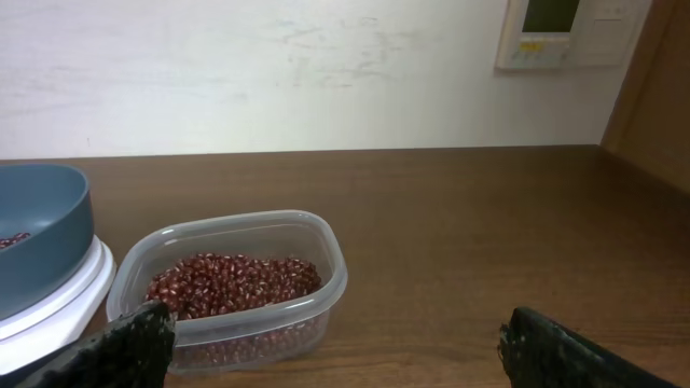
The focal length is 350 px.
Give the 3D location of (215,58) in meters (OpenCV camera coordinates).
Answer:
(-0.196, -0.207, 0.537)

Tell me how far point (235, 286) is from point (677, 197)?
0.612 m

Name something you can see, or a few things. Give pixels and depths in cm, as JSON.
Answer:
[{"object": "pale wall", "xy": [270, 65], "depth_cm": 54.9}, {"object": "white panel", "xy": [561, 31], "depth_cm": 55.6}]

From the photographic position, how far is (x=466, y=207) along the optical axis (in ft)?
1.532

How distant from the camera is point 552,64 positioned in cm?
58.1

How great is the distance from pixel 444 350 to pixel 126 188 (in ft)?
1.545

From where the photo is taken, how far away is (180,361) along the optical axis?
0.243m

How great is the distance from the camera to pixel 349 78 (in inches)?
22.47

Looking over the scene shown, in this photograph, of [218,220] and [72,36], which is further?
[72,36]

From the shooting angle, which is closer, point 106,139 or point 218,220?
point 218,220

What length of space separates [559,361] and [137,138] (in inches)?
25.89

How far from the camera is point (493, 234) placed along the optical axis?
0.414 metres

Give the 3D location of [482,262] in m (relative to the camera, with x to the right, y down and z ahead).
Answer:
(0.149, 0.074, 0.371)

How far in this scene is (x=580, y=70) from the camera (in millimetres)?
600

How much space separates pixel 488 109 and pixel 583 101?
0.179 meters

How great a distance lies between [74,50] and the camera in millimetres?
514

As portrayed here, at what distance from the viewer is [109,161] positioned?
1.893 feet

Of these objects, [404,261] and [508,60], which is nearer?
[404,261]
